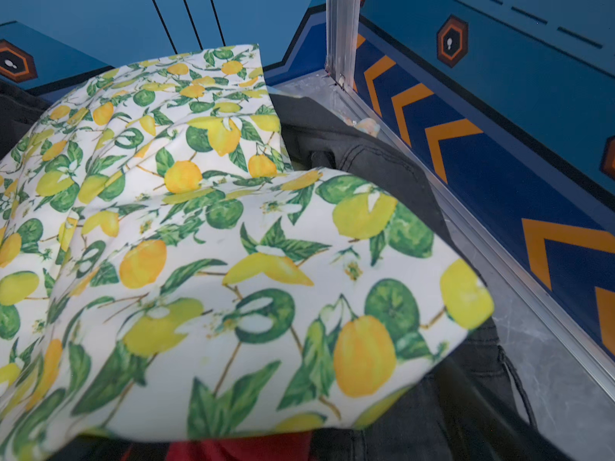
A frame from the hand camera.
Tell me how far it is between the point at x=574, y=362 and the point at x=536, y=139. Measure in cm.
18.4 cm
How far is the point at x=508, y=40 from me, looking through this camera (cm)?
22.9 cm
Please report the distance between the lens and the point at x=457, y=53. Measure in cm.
27.8 cm
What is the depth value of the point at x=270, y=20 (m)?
0.396 m
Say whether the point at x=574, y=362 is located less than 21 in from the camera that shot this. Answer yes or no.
Yes
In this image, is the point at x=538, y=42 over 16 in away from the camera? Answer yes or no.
No
